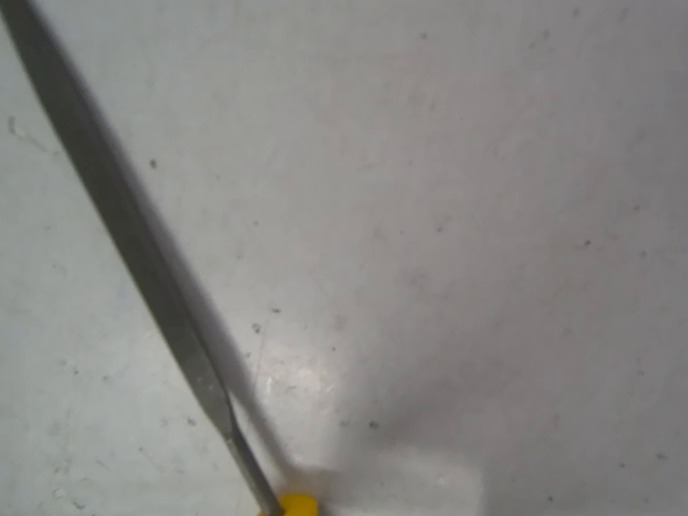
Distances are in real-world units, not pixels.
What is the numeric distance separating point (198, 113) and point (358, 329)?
4.7 cm

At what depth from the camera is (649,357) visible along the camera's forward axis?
0.08m

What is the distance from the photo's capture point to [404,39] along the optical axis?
0.248 feet

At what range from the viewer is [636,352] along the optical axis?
78 millimetres

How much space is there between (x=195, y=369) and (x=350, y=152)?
5.5 cm

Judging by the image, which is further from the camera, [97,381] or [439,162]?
[97,381]

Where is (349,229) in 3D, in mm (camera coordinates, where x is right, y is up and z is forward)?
(2, 5, 85)

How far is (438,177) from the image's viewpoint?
7.9 centimetres

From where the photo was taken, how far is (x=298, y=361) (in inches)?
3.74

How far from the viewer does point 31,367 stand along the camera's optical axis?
111mm

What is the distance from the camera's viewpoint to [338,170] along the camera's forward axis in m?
0.08

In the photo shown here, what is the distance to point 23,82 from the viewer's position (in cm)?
9.3

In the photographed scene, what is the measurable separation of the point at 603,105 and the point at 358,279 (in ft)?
0.17

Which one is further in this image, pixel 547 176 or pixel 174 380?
pixel 174 380

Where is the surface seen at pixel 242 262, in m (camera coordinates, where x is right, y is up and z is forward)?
(-0.019, -0.001, 0.092)

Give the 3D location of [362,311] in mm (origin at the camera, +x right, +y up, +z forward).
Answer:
(4, -10, 89)

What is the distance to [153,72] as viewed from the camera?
0.09 meters

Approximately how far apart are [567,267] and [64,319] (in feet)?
0.34

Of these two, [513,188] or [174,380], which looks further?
[174,380]

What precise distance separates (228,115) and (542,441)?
85 millimetres
